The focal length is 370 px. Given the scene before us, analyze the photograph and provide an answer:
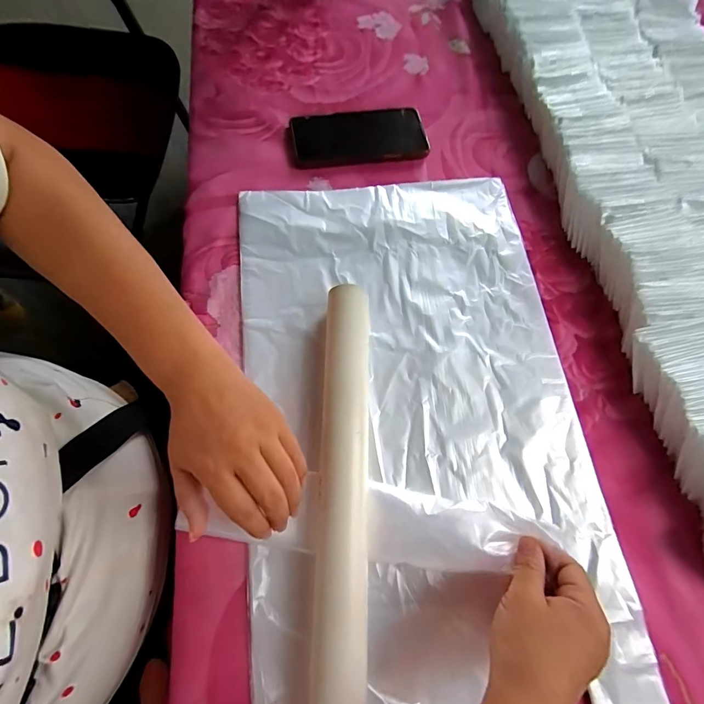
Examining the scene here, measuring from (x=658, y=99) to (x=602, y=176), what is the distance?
0.166 metres

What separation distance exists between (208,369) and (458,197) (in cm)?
33.6

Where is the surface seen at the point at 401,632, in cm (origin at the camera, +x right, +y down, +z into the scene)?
(3.8, 21.7, 28.2)

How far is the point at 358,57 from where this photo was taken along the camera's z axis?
1.652 ft

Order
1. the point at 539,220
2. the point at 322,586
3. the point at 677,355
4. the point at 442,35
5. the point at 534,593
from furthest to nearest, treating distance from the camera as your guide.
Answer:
the point at 442,35 → the point at 539,220 → the point at 677,355 → the point at 322,586 → the point at 534,593

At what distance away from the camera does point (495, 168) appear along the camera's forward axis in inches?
18.16

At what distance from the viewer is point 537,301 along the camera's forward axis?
386 mm

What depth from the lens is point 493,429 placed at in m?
0.337

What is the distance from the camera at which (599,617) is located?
23.4 centimetres

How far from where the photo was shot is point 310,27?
0.512 meters

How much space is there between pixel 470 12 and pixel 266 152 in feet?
1.264

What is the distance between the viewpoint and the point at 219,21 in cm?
51.1

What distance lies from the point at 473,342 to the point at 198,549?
0.310 meters

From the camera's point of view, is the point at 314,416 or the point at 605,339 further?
the point at 605,339

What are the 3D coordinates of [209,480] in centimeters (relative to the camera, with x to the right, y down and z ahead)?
(-9.1, 8.2, 23.4)

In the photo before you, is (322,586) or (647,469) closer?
(322,586)

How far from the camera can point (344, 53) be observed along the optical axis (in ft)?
1.663

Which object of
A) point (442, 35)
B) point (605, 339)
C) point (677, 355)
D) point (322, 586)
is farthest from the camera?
point (442, 35)

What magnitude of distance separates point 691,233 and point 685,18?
13.46 inches

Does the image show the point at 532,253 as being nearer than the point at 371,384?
No

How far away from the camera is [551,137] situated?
437 millimetres

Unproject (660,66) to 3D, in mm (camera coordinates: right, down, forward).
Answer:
(390, -361, 463)

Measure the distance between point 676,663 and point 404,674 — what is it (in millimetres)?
215
